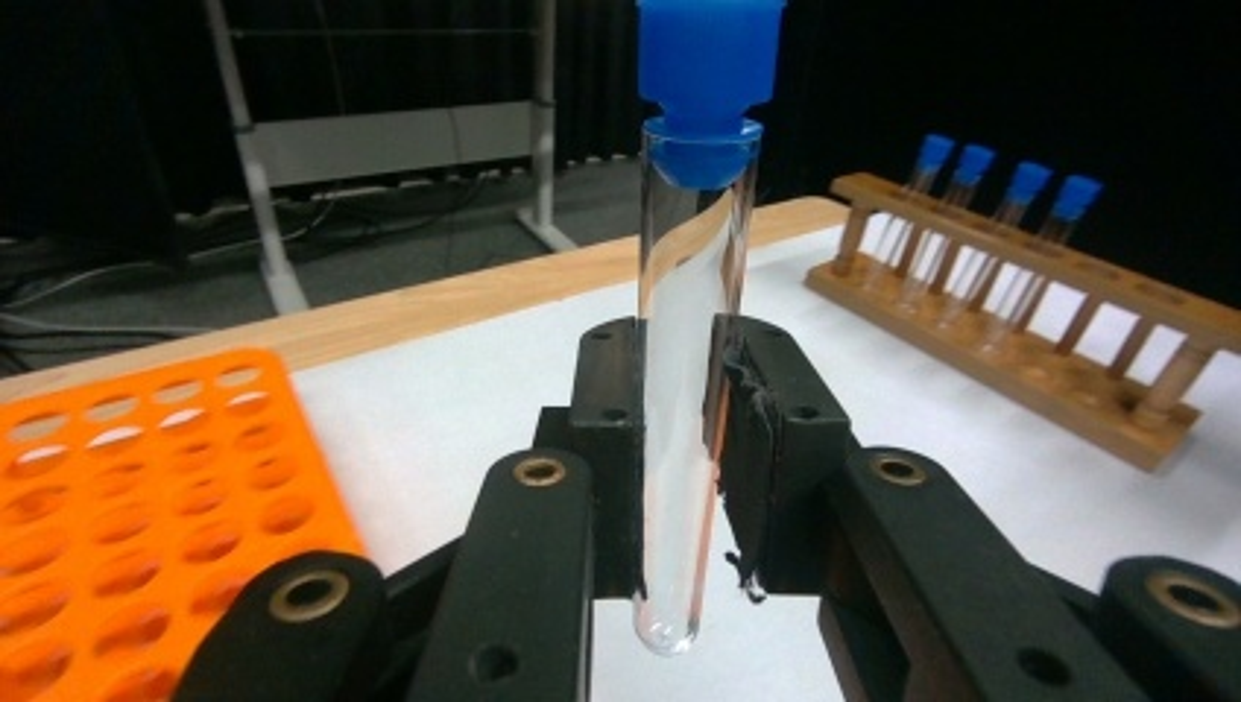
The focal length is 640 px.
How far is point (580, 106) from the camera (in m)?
2.359
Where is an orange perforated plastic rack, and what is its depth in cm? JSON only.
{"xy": [171, 489], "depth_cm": 22.0}
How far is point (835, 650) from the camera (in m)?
0.073
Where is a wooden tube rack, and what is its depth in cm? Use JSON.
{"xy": [1125, 416], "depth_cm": 35.6}
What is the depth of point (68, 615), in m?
0.180
